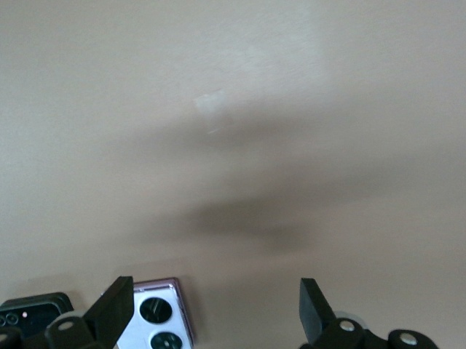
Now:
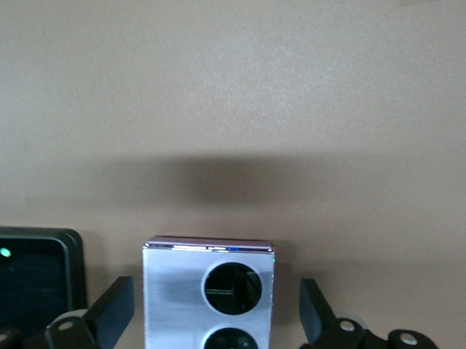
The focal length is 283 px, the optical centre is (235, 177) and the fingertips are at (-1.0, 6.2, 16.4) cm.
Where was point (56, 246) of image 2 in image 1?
[52, 307]
